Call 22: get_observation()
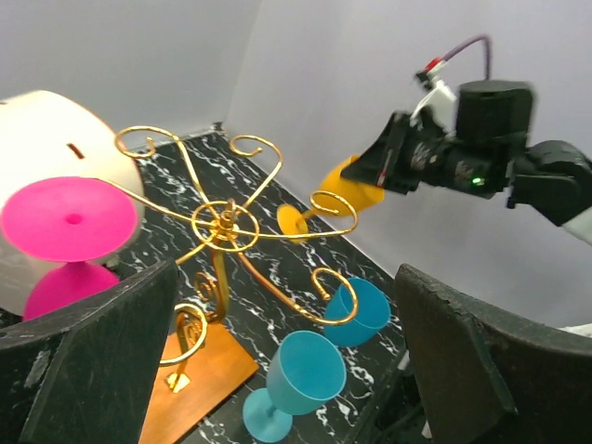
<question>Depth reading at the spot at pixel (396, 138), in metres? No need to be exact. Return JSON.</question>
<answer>{"value_m": 0.45}</answer>
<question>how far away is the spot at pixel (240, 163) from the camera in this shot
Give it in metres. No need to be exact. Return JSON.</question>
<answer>{"value_m": 0.94}</answer>
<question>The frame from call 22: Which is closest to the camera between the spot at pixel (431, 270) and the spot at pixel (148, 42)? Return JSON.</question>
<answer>{"value": "spot at pixel (148, 42)"}</answer>
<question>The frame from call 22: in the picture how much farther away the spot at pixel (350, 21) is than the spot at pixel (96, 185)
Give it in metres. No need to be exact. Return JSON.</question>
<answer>{"value_m": 0.48}</answer>
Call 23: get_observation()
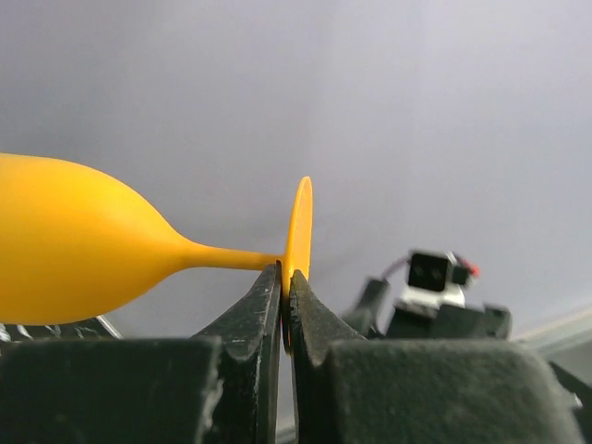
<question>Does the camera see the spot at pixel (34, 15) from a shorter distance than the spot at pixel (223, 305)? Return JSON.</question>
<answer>{"value": true}</answer>
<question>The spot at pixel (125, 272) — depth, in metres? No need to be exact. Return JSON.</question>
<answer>{"value_m": 0.15}</answer>
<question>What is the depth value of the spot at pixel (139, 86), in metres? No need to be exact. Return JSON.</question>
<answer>{"value_m": 0.54}</answer>
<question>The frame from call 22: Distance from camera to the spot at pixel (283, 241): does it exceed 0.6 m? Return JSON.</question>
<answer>{"value": true}</answer>
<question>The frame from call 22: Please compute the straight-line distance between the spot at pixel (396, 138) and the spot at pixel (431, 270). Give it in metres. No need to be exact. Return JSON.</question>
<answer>{"value_m": 0.48}</answer>
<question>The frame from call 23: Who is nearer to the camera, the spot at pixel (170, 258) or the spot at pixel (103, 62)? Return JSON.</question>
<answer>{"value": "spot at pixel (170, 258)"}</answer>
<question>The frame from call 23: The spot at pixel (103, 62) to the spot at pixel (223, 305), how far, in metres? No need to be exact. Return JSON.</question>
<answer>{"value_m": 0.45}</answer>
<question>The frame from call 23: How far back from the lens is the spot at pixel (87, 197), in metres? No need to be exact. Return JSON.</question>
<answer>{"value_m": 0.15}</answer>
